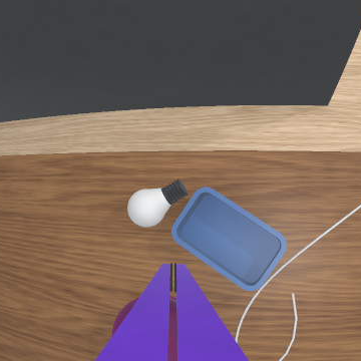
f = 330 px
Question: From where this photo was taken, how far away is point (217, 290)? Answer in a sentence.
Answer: From the viewpoint of this photo, point (217, 290) is 41.7 cm away.

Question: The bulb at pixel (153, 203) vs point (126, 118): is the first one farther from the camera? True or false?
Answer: False

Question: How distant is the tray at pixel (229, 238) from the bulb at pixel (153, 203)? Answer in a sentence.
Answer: Between the bulb at pixel (153, 203) and the tray at pixel (229, 238), the distance is 10.9 cm.

